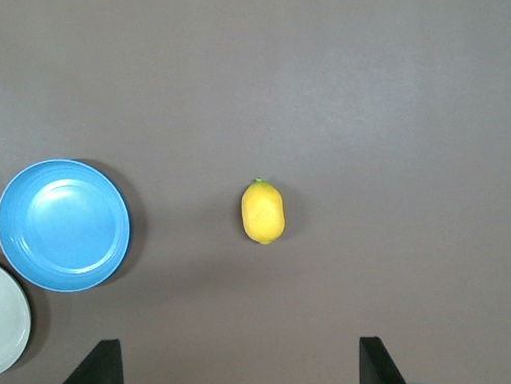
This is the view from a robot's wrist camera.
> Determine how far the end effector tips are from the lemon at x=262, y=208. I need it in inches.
Right now, the lemon at x=262, y=208 is 15 inches from the gripper tips.
